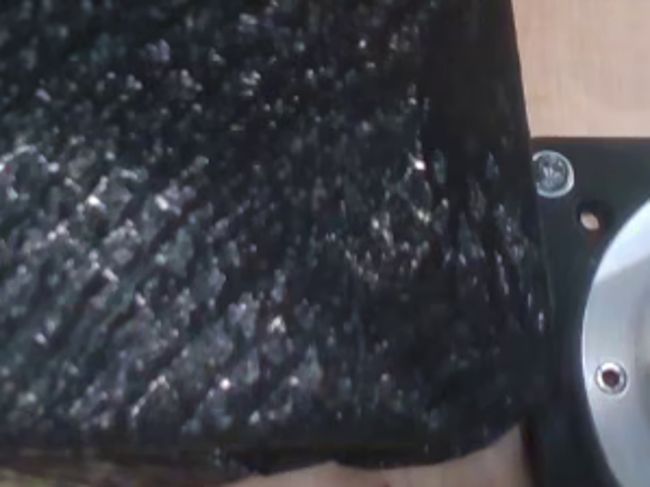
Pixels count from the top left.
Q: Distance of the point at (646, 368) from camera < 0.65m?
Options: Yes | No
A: Yes
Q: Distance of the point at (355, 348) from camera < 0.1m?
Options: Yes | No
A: No
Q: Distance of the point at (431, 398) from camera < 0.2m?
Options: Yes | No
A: No
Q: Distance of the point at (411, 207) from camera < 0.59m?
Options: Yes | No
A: Yes
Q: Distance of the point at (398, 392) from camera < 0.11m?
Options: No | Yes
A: No
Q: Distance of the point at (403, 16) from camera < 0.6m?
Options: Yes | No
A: Yes
